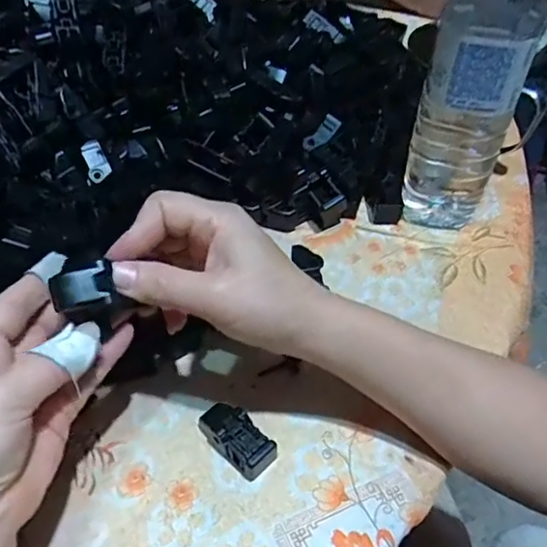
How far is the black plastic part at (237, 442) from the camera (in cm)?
33.0
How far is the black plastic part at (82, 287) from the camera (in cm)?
26.7
